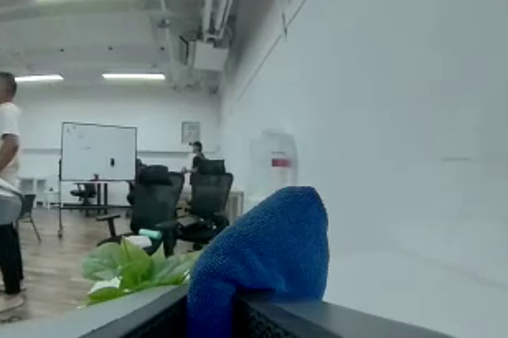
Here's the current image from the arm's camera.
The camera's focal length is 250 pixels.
Query: Determine whether the whiteboard is narrower than 2 m. Return a boolean.
Result: True
